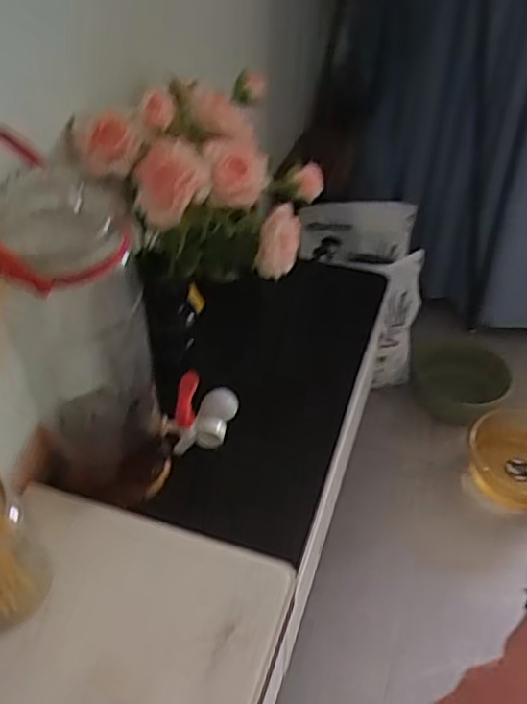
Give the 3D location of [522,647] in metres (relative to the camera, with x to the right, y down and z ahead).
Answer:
(0.189, 0.216, 0.458)

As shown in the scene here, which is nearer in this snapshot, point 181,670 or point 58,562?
point 181,670

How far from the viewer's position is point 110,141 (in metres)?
0.65

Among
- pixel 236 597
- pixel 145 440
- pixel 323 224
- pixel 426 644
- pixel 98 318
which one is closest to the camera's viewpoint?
pixel 98 318

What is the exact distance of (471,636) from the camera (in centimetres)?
102.9

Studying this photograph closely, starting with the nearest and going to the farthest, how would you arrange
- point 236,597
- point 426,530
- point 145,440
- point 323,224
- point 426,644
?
point 236,597 → point 145,440 → point 426,644 → point 426,530 → point 323,224

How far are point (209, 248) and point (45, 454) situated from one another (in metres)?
0.32

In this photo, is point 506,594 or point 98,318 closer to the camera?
point 98,318

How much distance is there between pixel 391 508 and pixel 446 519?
10.7 centimetres

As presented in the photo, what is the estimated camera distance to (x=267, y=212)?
2.351ft

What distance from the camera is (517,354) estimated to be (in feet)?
4.73

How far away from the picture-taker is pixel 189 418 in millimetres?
703

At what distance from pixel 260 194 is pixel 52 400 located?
0.30 metres

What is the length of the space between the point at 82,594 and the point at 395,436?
81.5 centimetres

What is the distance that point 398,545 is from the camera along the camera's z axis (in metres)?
1.14

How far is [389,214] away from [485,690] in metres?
1.04

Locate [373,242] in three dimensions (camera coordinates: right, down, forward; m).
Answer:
(0.243, -0.241, 1.405)

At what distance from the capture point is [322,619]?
3.345ft

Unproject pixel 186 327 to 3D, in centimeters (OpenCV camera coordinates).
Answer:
(-10.4, -3.4, 86.4)

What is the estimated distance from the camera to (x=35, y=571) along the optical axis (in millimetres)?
618

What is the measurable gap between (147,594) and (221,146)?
0.46m

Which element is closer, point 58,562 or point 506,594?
point 58,562

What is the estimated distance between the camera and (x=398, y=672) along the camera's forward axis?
968 millimetres
